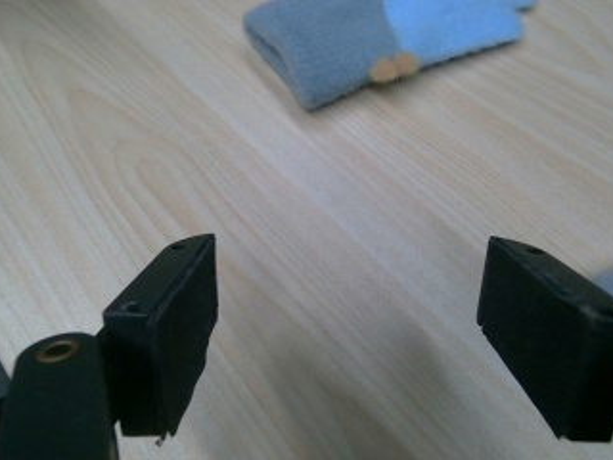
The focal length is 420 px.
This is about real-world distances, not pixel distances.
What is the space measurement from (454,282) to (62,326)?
0.409 feet

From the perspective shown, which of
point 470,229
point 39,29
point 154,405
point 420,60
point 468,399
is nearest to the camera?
point 154,405

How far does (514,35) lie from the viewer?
0.572ft

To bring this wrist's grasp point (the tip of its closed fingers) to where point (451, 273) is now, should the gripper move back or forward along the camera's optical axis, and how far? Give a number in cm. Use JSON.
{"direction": "forward", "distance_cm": 2.2}

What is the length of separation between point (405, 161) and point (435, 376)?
76mm

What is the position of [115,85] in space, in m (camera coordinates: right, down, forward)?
(-0.080, -0.061, 0.175)

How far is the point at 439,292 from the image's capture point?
0.432 feet

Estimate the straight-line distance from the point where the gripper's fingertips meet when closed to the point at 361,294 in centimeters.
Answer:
2.5

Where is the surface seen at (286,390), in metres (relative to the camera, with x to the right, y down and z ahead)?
(-0.006, 0.046, 0.120)

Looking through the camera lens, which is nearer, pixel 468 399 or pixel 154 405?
pixel 154 405

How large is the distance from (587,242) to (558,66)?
0.272 feet

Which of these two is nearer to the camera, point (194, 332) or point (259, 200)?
point (194, 332)

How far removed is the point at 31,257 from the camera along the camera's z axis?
0.140 m

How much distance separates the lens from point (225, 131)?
16.3cm

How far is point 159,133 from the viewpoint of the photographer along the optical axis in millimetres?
163

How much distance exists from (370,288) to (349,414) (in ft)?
0.125

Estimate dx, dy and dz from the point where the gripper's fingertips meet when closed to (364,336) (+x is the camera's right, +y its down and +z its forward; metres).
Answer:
(0.009, 0.026, 0.014)

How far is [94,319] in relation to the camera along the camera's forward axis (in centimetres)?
13.0

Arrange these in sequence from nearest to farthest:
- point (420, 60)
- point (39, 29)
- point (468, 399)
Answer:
1. point (468, 399)
2. point (420, 60)
3. point (39, 29)

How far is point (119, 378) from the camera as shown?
2.54 inches

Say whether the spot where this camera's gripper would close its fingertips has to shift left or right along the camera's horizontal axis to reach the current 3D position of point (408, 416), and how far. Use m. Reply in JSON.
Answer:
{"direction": "right", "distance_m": 0.019}

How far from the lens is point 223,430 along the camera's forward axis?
0.116 meters

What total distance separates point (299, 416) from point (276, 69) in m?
0.132

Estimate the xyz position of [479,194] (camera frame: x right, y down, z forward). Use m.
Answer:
(0.062, -0.013, 0.148)

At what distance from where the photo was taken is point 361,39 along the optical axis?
0.162 meters

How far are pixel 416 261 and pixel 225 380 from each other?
70 millimetres

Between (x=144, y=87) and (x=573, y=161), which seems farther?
(x=144, y=87)
